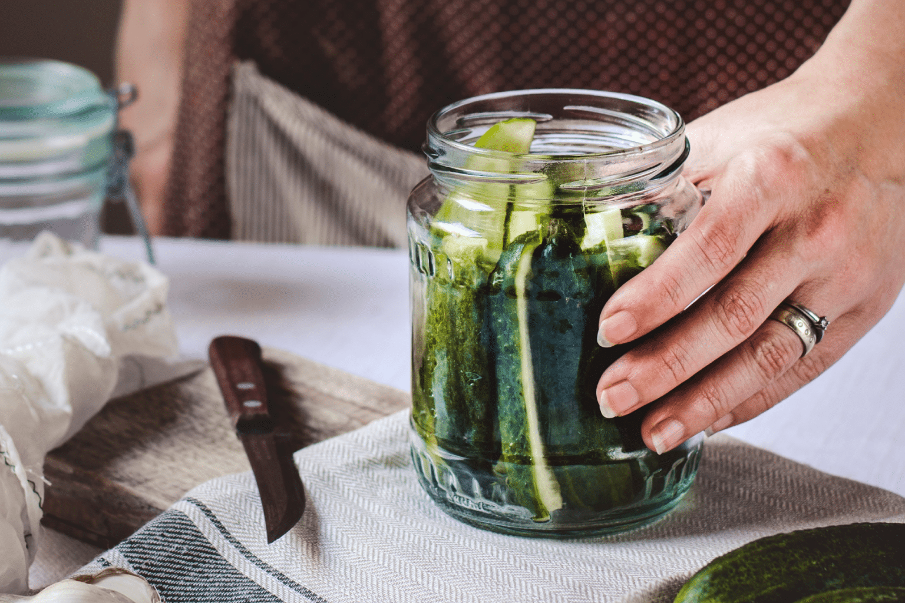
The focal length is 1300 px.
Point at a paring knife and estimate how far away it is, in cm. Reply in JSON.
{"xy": [259, 431], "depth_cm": 47.6}
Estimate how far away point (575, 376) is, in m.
0.384
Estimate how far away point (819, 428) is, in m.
0.528
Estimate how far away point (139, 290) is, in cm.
58.2
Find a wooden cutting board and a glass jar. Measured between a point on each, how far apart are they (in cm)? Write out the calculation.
Wooden cutting board: at (189, 443), depth ≈ 50.5 cm
Glass jar: at (538, 310), depth ≈ 37.7 cm
Gap in the image plane ≈ 13.8 cm
Depth gap = 50.5 - 37.7 = 12.8 cm
Distance = √(gap in the image plane² + depth gap²) = √(13.8² + 12.8²) = 18.8 cm
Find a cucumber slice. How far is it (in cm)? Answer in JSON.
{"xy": [492, 197], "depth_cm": 38.1}
